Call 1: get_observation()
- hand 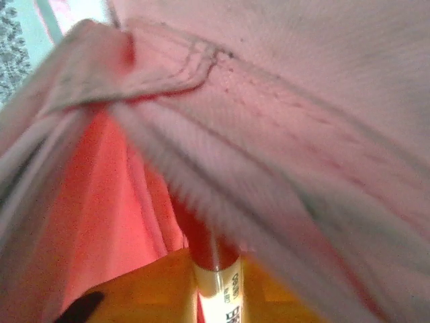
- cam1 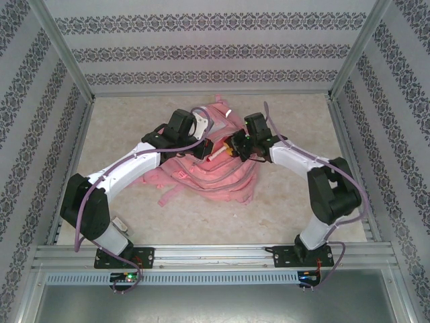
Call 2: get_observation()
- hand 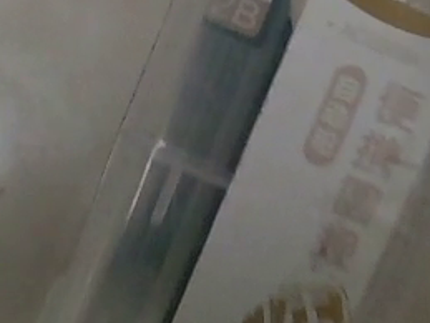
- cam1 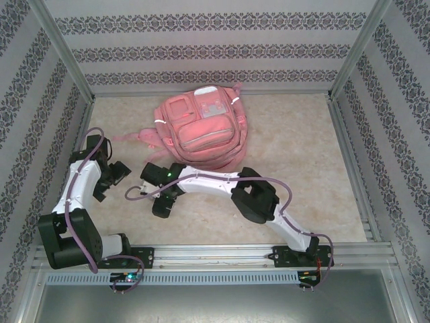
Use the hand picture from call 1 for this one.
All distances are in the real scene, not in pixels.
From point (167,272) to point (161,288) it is 0.2 inches.
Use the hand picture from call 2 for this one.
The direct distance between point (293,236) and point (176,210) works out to 0.9 inches.
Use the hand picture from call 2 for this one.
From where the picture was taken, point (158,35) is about 3.8 inches away.
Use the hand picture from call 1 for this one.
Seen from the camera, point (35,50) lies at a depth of 18.6 inches.
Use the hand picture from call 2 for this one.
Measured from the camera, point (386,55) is 3.2 inches away.
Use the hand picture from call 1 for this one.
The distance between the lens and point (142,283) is 2.8 inches.
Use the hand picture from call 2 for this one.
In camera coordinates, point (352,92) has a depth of 3.2 inches.
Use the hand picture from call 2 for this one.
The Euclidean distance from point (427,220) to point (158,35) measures 2.0 inches.
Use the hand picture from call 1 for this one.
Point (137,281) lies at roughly 2.8 inches from the camera.
